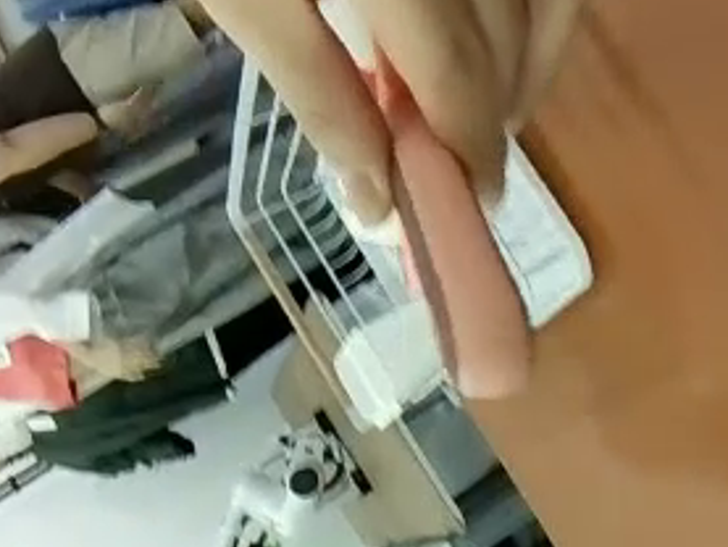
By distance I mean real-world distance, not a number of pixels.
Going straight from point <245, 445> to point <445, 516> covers five feet.
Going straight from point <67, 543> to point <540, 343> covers nine feet.
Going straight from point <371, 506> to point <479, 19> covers eight feet.
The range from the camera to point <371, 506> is eight feet.
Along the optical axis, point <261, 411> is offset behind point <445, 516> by four feet.
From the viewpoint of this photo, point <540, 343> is three feet away.
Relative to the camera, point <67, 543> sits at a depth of ten feet.
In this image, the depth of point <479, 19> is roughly one foot.
